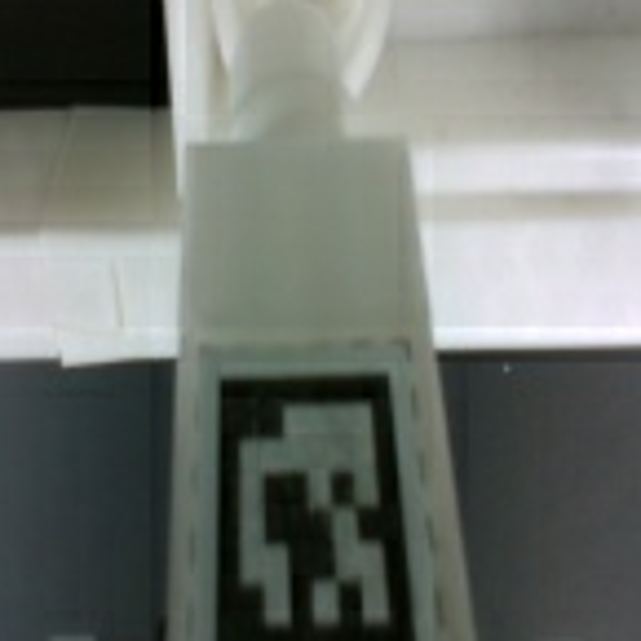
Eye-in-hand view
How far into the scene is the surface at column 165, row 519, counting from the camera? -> approx. 217 mm
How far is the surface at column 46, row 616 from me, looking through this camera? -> approx. 232 mm
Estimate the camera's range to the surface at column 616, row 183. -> approx. 143 mm
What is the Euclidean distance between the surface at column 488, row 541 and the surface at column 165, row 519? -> approx. 101 mm
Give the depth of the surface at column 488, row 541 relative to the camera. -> approx. 224 mm
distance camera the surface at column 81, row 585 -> approx. 227 mm
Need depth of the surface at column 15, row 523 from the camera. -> approx. 217 mm
